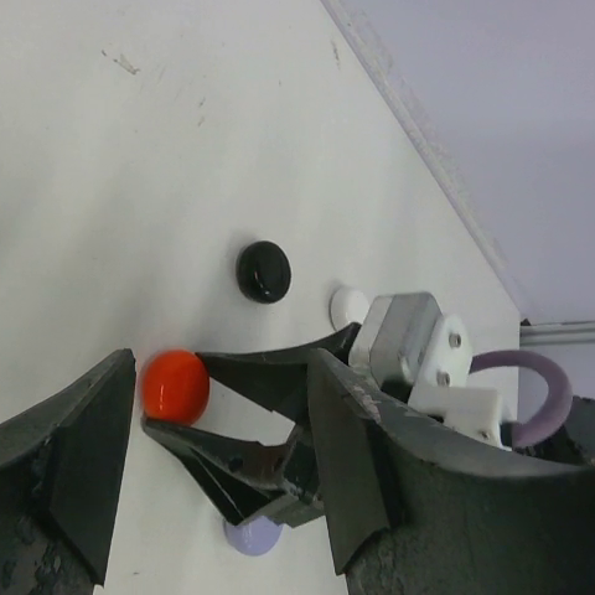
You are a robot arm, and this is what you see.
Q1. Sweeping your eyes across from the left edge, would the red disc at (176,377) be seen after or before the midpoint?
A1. before

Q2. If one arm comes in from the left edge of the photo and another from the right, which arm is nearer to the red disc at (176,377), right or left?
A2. left

